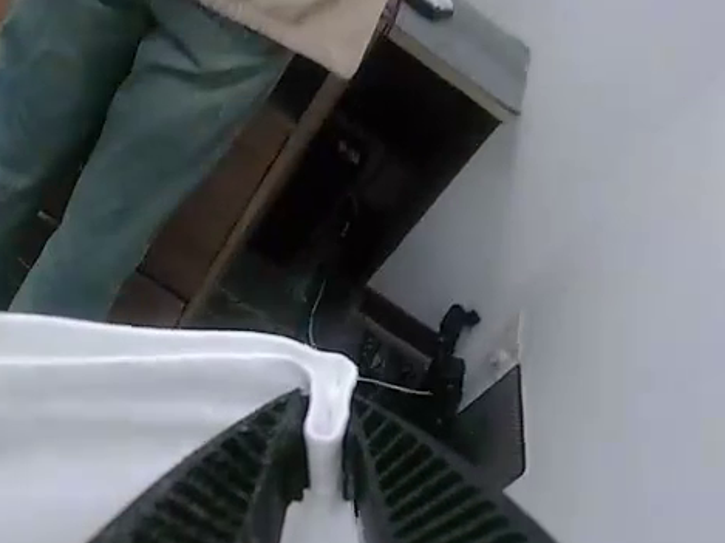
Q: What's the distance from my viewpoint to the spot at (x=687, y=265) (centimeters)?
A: 93.3 centimeters
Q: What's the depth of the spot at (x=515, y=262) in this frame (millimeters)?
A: 1375 millimeters
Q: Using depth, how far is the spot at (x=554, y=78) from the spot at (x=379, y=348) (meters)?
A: 0.656 meters
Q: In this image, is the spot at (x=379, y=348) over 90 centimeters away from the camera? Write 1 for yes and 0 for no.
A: 1
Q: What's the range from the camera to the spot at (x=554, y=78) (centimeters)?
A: 134.6 centimeters
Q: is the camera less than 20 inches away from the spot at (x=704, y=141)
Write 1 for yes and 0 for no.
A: 0
